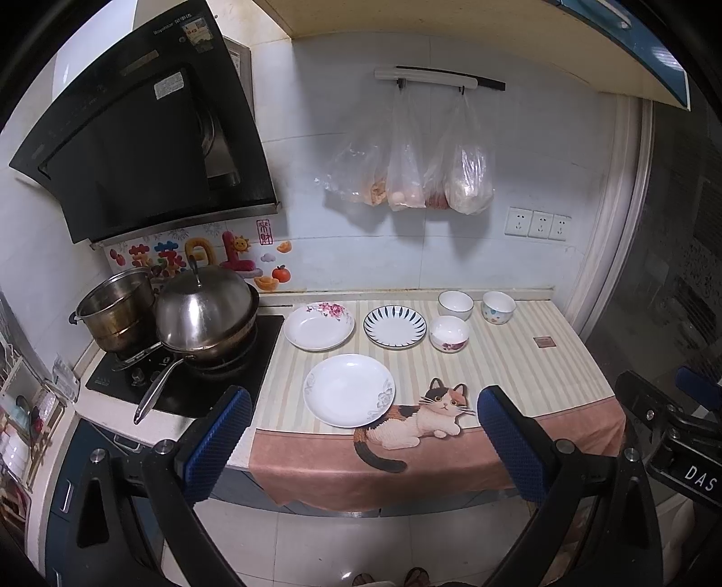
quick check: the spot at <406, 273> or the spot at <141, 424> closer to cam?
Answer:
the spot at <141, 424>
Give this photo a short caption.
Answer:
Kitchen counter with dishes and cookware
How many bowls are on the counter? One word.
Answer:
Three
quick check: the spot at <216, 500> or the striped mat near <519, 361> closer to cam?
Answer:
the striped mat near <519, 361>
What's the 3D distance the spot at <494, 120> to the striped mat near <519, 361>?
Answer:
26.8 inches
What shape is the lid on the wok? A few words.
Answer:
Round and domed
